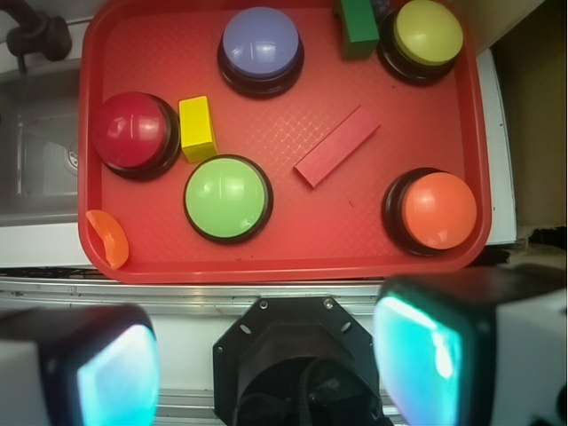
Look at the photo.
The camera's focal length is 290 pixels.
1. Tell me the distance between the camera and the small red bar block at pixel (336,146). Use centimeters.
Depth: 28.6 cm.
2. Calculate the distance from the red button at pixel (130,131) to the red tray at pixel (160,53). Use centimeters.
approx 10.3 cm
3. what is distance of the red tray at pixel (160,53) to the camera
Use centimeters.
Estimated at 30.0 cm.
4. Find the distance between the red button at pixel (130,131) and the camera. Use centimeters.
The red button at pixel (130,131) sits about 26.2 cm away.
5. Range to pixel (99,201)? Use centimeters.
Depth: 29.1 cm.
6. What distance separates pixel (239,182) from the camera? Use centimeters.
Somewhere near 26.0 cm.
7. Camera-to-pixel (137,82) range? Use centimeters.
The depth is 29.8 cm.
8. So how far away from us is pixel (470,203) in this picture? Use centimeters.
Pixel (470,203) sits about 26.4 cm away.
